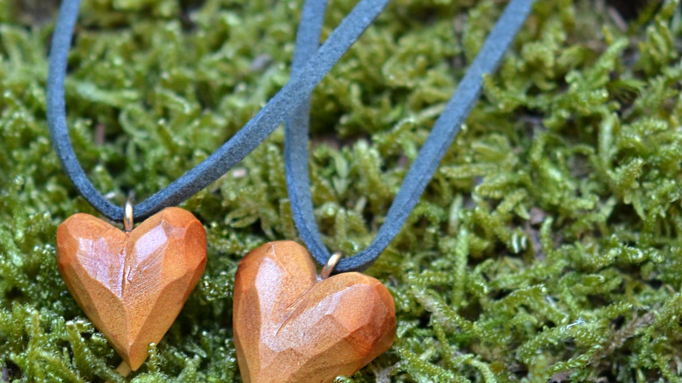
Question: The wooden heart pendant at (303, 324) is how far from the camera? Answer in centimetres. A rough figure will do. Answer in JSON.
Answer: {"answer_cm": 18}

